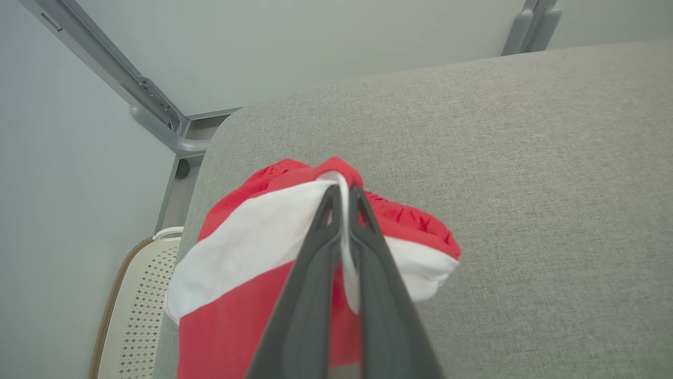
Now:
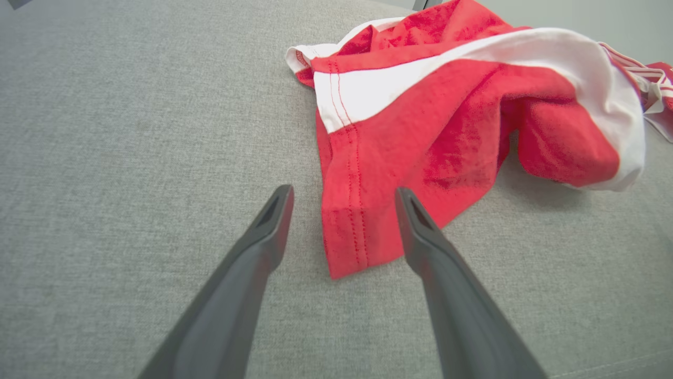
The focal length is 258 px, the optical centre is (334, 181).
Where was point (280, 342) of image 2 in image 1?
out of view
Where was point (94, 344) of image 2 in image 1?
out of view
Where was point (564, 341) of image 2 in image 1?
out of view
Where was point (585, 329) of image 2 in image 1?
out of view
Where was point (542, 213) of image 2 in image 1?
out of view
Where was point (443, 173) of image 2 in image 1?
out of view
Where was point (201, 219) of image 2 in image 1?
out of view
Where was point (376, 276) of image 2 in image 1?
out of view
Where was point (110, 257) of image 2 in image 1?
out of view
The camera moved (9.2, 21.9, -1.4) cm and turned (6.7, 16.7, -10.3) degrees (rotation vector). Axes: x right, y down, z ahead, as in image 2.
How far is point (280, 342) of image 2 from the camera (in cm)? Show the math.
Same point in image 1: out of view, so can't triangulate
Depth ~ 12.1 cm
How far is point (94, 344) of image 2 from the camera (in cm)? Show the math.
Same point in image 1: out of view, so can't triangulate
Depth ~ 10.6 cm
